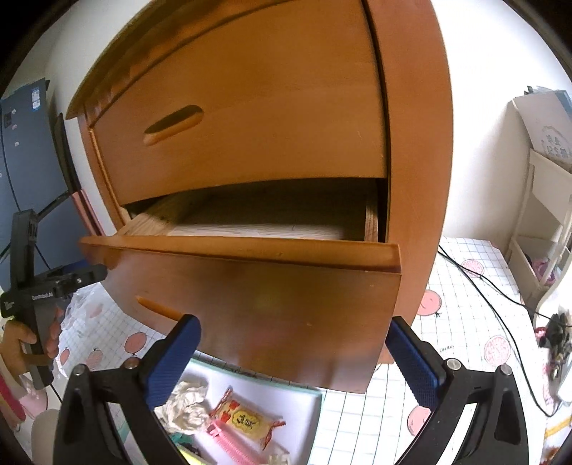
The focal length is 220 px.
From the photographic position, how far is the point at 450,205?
0.463 meters

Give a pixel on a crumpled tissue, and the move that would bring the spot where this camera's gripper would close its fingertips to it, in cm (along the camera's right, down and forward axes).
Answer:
(190, 404), offset (-16.1, 21.5, 14.0)

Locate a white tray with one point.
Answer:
(300, 408)

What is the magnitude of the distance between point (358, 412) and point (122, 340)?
526 mm

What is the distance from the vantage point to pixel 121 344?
15.00 inches

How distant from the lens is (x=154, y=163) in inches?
6.61

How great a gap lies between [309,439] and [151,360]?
267 mm

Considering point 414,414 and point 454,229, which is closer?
point 414,414

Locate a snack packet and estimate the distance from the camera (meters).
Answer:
(247, 419), 0.227 meters

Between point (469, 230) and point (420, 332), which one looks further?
point (469, 230)

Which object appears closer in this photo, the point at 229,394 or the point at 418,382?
the point at 418,382

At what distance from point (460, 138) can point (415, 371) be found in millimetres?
555

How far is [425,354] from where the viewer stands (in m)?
0.073

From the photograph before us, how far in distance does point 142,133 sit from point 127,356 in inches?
18.09

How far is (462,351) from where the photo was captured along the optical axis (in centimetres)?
25.3

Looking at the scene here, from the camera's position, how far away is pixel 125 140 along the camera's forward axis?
0.158 m

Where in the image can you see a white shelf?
(543, 221)

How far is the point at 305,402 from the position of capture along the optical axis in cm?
26.2

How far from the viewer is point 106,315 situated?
1.538 feet

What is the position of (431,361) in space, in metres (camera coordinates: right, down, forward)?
(0.058, 0.046, 0.068)

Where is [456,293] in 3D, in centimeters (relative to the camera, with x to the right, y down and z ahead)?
(34.3, 8.7, 34.9)
